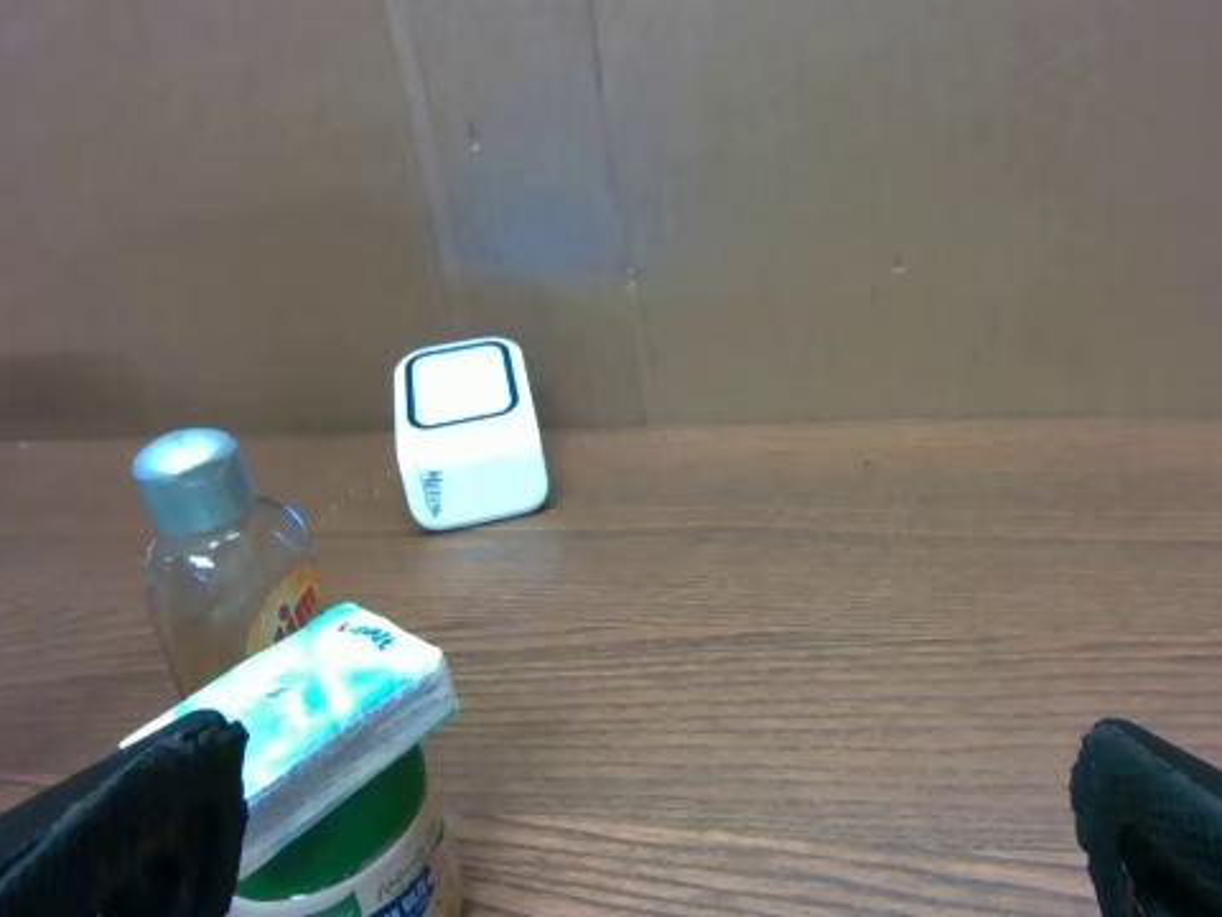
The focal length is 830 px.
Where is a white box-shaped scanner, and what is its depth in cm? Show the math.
Pixel: (469, 454)
Endpoints: (394, 447), (534, 419)
Apparent span = sqrt((534 - 394)**2 + (447 - 419)**2) = 143 px
Actual span ~ 8.9 cm
Distance from the camera = focal length * actual span / apparent span = 830 * 8.9 / 143 = 51.7 cm
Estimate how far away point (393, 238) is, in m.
0.64
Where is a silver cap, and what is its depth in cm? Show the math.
Pixel: (192, 475)
Endpoints: (174, 431), (213, 528)
Apparent span = sqrt((213 - 174)**2 + (528 - 431)**2) = 105 px
Actual span ~ 3.4 cm
Distance from the camera = focal length * actual span / apparent span = 830 * 3.4 / 105 = 26.9 cm
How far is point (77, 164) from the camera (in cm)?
66.9
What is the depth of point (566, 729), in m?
0.36
